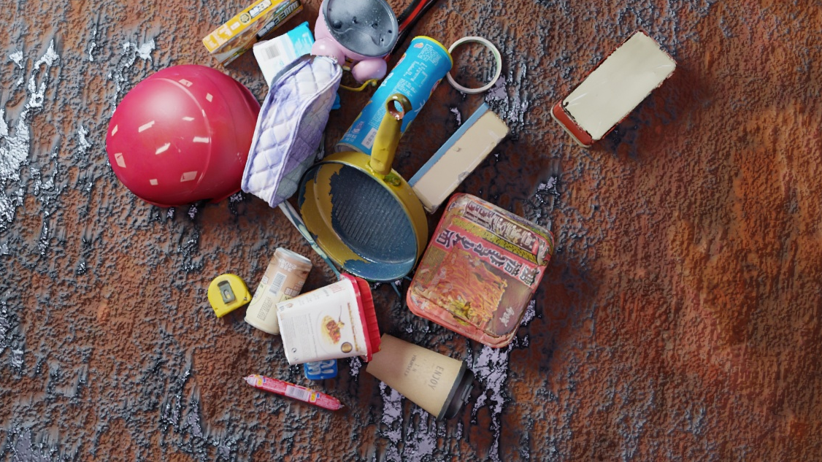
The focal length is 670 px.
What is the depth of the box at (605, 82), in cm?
97.5
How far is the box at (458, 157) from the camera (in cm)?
96.6
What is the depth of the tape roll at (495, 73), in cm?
101.1
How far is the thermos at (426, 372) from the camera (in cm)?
94.8
